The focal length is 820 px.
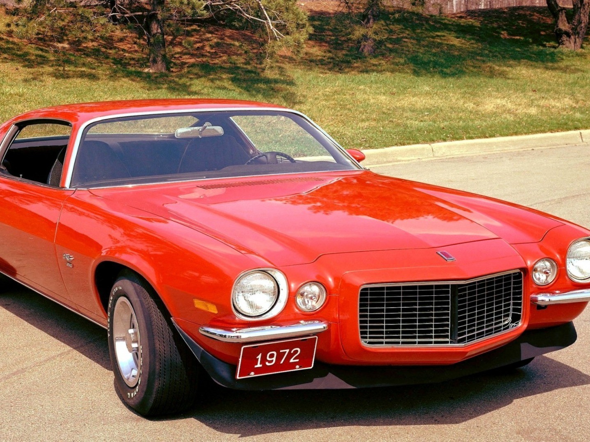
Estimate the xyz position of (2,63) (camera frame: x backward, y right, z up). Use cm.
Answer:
(-1833, -663, 357)

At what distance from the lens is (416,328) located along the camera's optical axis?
3.58 metres

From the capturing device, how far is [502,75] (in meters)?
22.9

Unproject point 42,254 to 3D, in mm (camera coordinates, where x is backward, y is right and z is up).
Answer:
(-4585, -1429, -189)

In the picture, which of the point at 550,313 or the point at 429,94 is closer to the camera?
the point at 550,313

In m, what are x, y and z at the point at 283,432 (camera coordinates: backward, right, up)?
(-3.65, -0.05, -0.95)

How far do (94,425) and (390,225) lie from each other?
167 cm

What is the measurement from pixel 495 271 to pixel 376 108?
48.0 feet

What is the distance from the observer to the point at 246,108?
5.42m

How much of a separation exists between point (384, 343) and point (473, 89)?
59.5 feet

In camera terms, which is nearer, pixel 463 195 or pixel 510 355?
pixel 510 355

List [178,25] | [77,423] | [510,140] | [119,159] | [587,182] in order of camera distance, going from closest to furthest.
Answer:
1. [77,423]
2. [119,159]
3. [587,182]
4. [510,140]
5. [178,25]

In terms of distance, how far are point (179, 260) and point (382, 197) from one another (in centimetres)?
140

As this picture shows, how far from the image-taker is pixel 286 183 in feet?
15.6

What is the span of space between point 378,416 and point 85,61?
17527 mm

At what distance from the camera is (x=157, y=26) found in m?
19.4

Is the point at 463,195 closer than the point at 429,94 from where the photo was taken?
Yes

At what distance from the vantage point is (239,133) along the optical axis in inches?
208

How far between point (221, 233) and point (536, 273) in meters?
1.53

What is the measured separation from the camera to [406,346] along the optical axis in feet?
11.6

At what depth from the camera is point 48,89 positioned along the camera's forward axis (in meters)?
16.7

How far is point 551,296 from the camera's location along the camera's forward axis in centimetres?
389

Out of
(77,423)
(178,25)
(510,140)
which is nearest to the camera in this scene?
(77,423)
